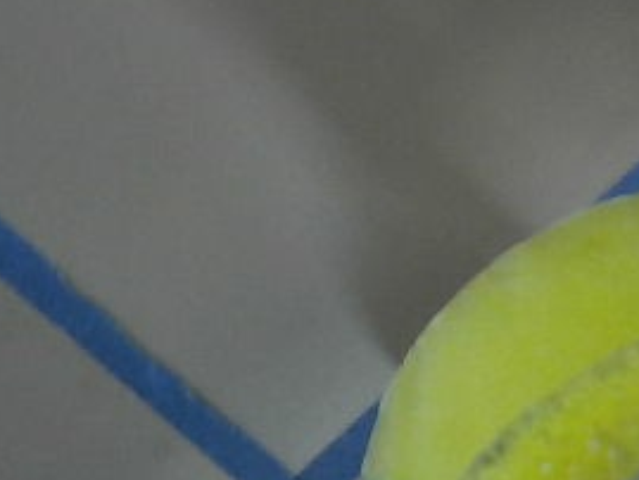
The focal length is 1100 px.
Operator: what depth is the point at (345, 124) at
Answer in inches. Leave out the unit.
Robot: 8.2
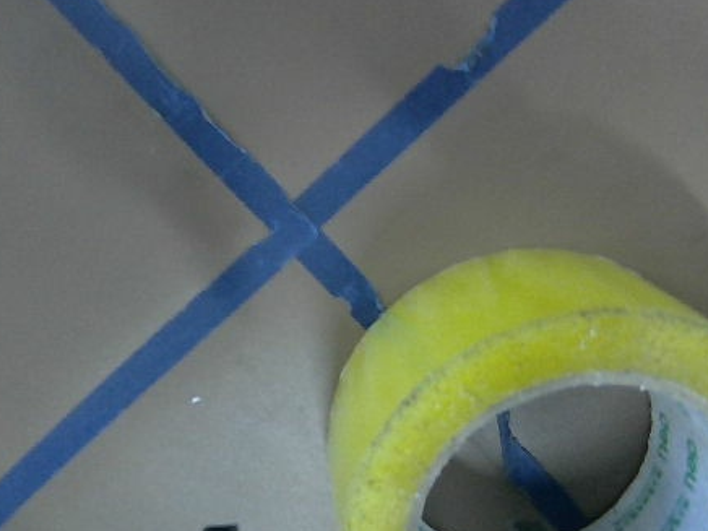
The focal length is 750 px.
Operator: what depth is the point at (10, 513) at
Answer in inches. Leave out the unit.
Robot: 8.3
